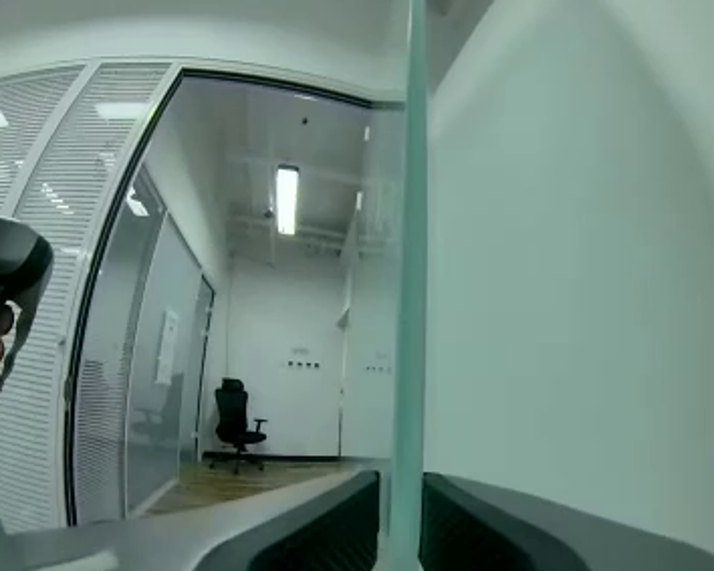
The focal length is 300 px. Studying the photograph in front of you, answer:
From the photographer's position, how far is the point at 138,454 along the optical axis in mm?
1508

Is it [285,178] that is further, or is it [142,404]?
[285,178]

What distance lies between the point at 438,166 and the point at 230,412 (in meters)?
2.982

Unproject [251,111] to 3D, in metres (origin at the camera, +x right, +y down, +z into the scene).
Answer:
(-0.905, -1.453, 2.434)

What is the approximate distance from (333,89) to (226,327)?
300.6 centimetres

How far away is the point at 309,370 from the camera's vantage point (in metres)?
3.488

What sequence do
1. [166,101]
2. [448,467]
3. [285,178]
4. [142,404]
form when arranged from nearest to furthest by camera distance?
[448,467], [166,101], [142,404], [285,178]

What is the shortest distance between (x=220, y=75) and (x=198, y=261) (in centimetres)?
193.3

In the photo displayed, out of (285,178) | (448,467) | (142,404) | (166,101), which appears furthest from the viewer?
(285,178)

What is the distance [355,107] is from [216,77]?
0.524m

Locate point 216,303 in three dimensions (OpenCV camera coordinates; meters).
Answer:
(-1.617, 0.178, 3.446)

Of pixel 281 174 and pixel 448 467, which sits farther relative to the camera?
pixel 281 174

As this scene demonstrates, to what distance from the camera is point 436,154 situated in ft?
3.494

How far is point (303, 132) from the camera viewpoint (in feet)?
8.505

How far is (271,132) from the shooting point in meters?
2.599

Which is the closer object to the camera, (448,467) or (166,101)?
(448,467)

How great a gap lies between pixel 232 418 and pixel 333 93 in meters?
2.969

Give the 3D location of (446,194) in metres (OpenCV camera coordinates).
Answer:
(0.274, -0.292, 0.927)

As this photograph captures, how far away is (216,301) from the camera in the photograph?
3449 mm

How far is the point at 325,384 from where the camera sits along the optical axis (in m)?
3.473

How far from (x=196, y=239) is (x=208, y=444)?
6.948 feet

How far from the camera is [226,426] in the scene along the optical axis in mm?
2806

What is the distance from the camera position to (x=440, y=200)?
37.88 inches
